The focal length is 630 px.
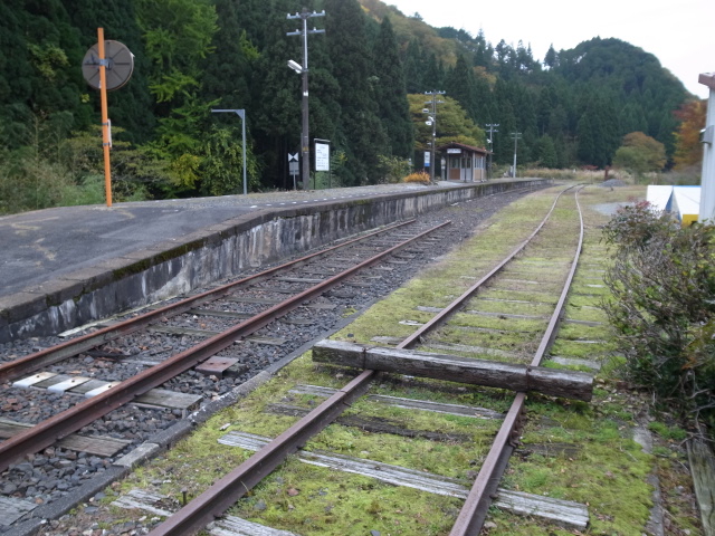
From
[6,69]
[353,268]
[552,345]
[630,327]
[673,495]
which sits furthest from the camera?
[6,69]

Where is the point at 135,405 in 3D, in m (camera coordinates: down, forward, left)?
(1.03, 4.66, 1.65)

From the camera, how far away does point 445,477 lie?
12.0 ft

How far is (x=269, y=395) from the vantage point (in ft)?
16.3

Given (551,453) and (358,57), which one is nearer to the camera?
(551,453)

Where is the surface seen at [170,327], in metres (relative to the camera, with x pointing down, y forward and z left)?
(0.65, 6.77, 2.02)

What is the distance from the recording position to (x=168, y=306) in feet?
24.3

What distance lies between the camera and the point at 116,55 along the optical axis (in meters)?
11.1

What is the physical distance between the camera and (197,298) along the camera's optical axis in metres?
7.85

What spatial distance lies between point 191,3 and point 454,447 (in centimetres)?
3777

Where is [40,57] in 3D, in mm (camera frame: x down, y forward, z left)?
(-8608, 25594, 12946)

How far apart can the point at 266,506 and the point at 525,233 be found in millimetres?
14721

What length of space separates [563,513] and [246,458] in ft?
6.09

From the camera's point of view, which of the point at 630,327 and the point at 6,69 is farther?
the point at 6,69

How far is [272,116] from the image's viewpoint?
38562 mm

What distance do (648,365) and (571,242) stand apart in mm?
10596

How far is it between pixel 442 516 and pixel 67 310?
16.6 ft

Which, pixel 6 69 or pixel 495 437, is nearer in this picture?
pixel 495 437

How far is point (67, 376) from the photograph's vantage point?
5.20 metres

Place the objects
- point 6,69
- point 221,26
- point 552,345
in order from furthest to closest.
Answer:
point 221,26, point 6,69, point 552,345

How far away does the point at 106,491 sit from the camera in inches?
137

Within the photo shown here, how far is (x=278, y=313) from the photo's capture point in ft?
24.2

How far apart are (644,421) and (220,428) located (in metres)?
3.04
